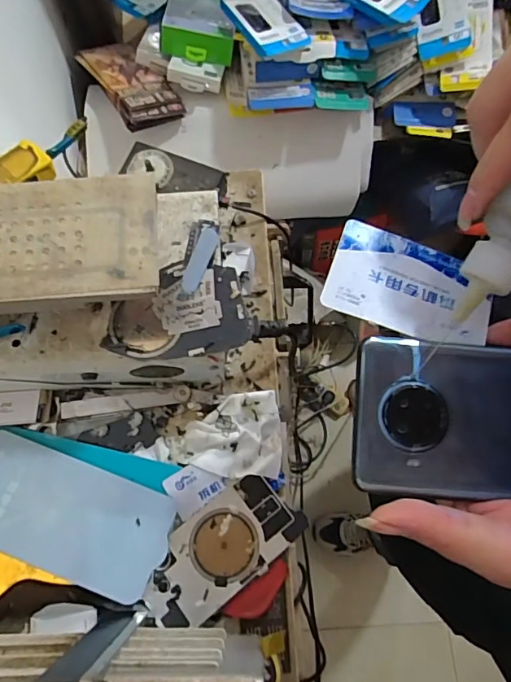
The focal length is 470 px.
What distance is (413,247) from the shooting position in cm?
25.5

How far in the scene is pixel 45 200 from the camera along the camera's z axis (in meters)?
0.30

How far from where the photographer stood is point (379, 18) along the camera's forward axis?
88.0cm

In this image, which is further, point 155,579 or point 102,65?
point 102,65

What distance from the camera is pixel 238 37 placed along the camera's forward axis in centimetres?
88.7

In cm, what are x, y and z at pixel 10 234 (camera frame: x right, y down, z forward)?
(-15.4, -6.7, 29.7)

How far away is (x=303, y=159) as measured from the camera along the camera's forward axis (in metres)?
0.99

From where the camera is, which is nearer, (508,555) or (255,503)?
(508,555)

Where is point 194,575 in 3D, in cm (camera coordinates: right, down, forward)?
(-4.7, 17.8, 35.9)

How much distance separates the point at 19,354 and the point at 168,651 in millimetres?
213

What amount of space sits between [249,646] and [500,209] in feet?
0.91

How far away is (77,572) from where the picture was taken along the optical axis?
0.34m

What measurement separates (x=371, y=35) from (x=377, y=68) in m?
0.06

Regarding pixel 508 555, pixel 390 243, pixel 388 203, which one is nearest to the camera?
pixel 508 555

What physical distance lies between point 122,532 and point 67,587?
5.1cm

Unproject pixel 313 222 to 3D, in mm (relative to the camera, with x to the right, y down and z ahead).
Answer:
(138, -281, 1121)

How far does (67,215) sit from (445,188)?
1.04 metres

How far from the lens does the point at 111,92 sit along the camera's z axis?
2.987ft

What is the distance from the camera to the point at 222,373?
1.333 feet

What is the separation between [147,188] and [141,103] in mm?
703

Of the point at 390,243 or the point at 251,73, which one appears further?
the point at 251,73

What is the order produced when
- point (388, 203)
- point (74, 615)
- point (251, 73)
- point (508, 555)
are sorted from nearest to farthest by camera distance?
point (508, 555), point (74, 615), point (251, 73), point (388, 203)

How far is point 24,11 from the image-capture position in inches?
33.09
